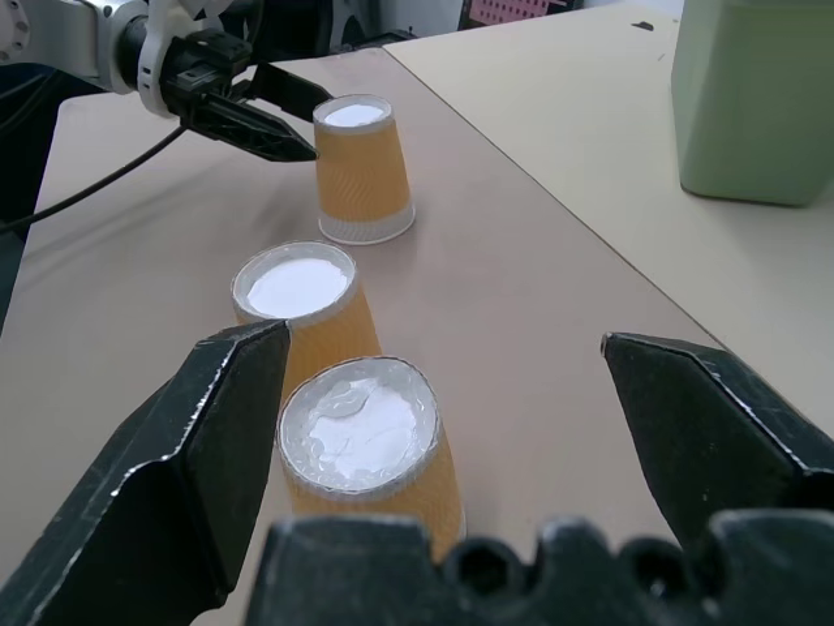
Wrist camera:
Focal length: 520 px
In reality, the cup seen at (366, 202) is 5.8 centimeters wide.
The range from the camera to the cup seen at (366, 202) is 34.0 centimeters.
